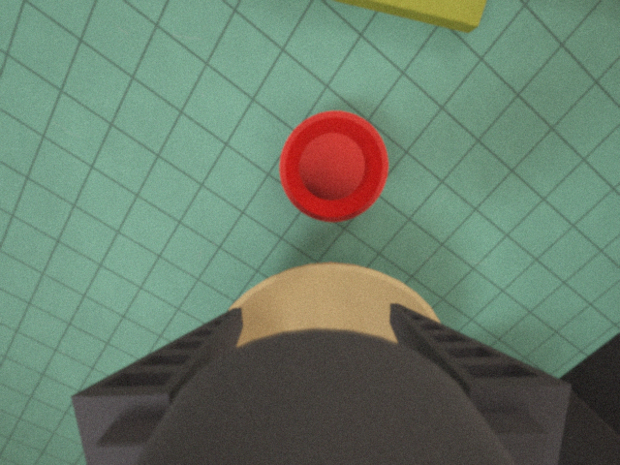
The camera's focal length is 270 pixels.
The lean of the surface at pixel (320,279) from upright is 53 deg.
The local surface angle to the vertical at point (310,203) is 29 deg.
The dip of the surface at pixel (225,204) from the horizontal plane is 0 deg.
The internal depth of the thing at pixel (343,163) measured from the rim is 1.3 centimetres.
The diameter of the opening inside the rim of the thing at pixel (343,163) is 5.4 centimetres.
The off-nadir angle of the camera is 18 deg.
